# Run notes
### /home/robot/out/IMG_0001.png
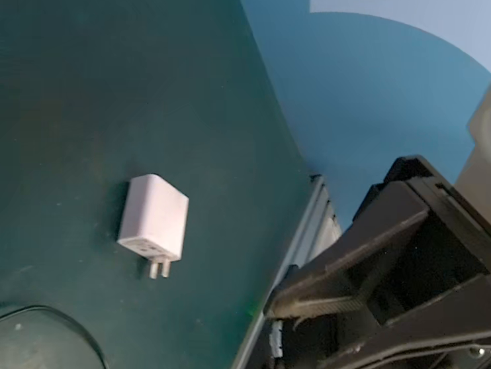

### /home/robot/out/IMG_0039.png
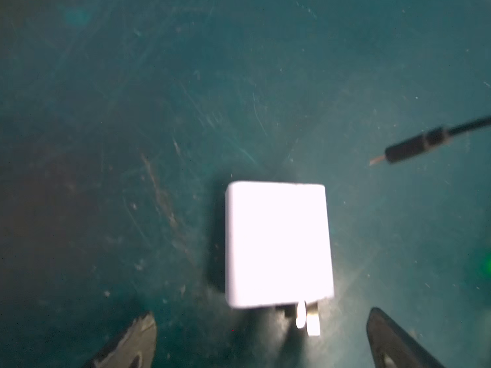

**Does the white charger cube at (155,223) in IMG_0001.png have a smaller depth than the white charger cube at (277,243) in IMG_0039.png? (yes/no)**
No.

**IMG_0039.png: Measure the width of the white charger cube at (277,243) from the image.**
5 centimetres.

